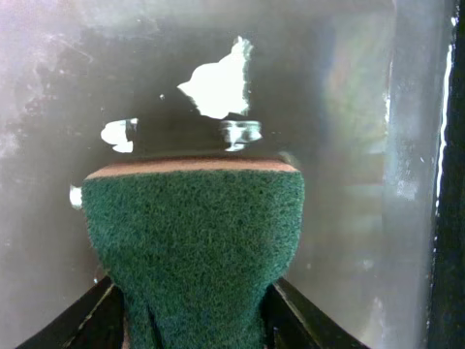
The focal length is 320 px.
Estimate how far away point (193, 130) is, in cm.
10.2
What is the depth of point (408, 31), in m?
0.10
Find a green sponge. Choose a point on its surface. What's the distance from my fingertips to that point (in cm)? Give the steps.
Where the fingertips would meet: at (192, 288), depth ≈ 9.5 cm
Green sponge: at (194, 229), depth ≈ 7.9 cm
Ahead = object depth − fingertip depth = 7.9 − 9.5 = -1.6 cm
Right of the fingertips ≈ 0.1 cm
Down from the fingertips ≈ -2.1 cm
Straight-line distance = √(ahead² + right² + down²) = √((-1.6)² + 0.1² + (-2.1)²) = 2.6 cm
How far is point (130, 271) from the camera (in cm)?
8.1
